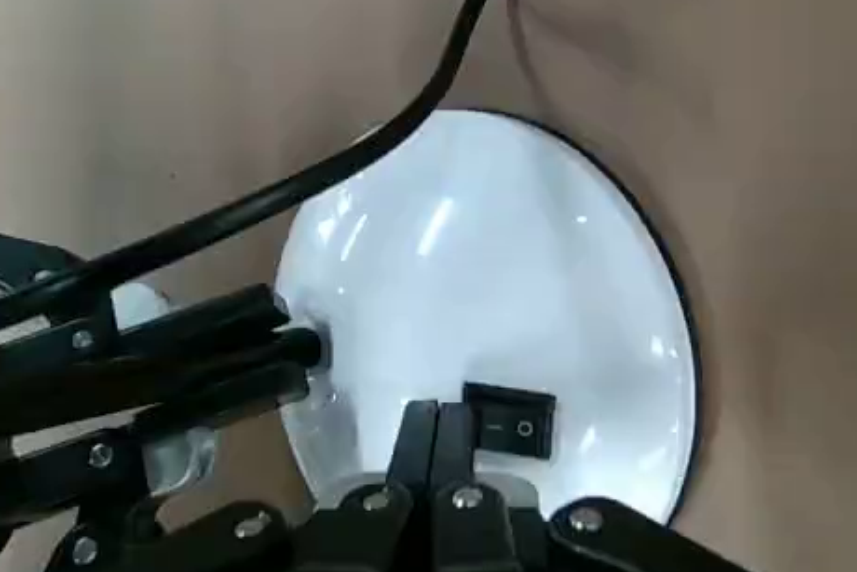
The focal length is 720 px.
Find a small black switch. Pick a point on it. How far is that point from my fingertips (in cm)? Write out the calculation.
Where the fingertips would meet: at (445, 434), depth ≈ 15.6 cm
Small black switch: at (509, 420), depth ≈ 18.0 cm
Ahead = object depth - fingertip depth = 18.0 - 15.6 = 2.4 cm
Right of the fingertips ≈ 1.5 cm
Down from the fingertips ≈ 0.5 cm
Distance = √(ahead² + right² + down²) = √(2.4² + 1.5² + 0.5²) = 2.9 cm
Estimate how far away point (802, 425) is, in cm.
15.3
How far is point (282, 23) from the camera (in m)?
0.25
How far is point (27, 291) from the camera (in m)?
0.16
